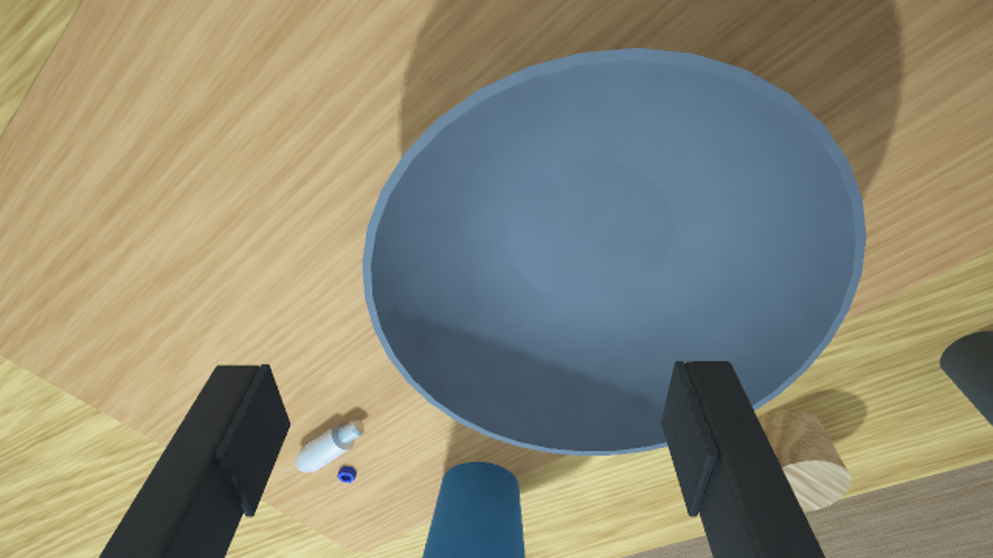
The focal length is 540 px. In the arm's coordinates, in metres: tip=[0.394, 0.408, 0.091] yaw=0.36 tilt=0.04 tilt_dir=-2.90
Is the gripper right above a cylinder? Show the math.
Cylinder: pixel (807, 458)
Spot straight below the gripper: (499, 152)
Offset right in the picture ≈ 0.148 m
Offset up in the picture ≈ -0.149 m
Picture right, in the arm's axes = (cos(yaw), sin(yaw)) = (cos(0.36), sin(0.36)) = (0.936, 0.352)
Picture up, in the arm's axes = (-sin(yaw), cos(yaw)) = (-0.352, 0.936)
Move = offset right × picture right + offset up × picture up = 0.148 × (0.936, 0.352) + (-0.149) × (-0.352, 0.936) = (0.191, -0.087) m
New position = tip + move = (0.394, 0.408) + (0.191, -0.087) = (0.585, 0.321) m
Distance to move = √(0.191² + (-0.087)²) = 0.210 m
Lined up (within 0.02 m)? 0.210 ≥ 0.02, so no
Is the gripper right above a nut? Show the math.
Nut: pixel (346, 475)
Spot straight below the gripper: (499, 152)
Offset right in the picture ≈ -0.099 m
Offset up in the picture ≈ -0.214 m
Picture right, in the arm's axes = (cos(yaw), sin(yaw)) = (cos(0.36), sin(0.36)) = (0.936, 0.352)
Picture up, in the arm's axes = (-sin(yaw), cos(yaw)) = (-0.352, 0.936)
Move = offset right × picture right + offset up × picture up = -0.099 × (0.936, 0.352) + (-0.214) × (-0.352, 0.936) = (-0.017, -0.235) m
New position = tip + move = (0.394, 0.408) + (-0.017, -0.235) = (0.377, 0.173) m
Distance to move = √((-0.017)² + (-0.235)²) = 0.236 m
Lined up (within 0.02 m)? 0.236 ≥ 0.02, so no
